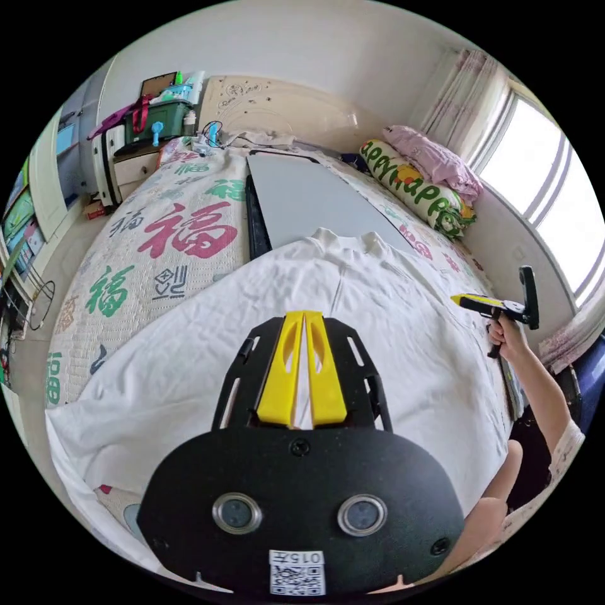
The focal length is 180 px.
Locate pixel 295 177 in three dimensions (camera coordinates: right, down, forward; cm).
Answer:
(-5.8, -75.5, 85.2)

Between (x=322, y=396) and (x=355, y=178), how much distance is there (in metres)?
1.892

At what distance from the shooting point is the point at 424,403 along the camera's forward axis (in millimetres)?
297

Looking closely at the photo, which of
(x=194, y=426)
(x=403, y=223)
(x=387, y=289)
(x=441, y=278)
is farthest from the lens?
(x=403, y=223)

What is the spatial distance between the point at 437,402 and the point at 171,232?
833mm

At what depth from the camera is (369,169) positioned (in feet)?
5.531

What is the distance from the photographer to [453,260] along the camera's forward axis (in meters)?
1.027

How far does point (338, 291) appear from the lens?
39.8 cm

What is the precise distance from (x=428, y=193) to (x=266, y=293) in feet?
5.775

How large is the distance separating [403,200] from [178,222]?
188.6cm

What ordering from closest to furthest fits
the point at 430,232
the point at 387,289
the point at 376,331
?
the point at 376,331 < the point at 387,289 < the point at 430,232

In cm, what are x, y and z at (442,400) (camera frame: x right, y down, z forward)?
(31.2, 20.8, 30.0)

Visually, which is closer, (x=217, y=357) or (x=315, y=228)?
(x=217, y=357)

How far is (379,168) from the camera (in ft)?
5.009

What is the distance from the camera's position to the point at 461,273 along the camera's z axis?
37.19 inches

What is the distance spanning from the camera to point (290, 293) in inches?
14.48

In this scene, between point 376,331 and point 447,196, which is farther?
point 447,196

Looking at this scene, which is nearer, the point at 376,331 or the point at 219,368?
the point at 219,368

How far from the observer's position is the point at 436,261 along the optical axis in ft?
2.707

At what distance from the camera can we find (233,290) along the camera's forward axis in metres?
0.361

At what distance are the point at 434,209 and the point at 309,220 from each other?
141.3 centimetres

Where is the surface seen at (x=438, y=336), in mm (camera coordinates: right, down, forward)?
(381, 79, 421)

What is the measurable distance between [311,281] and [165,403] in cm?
37.5
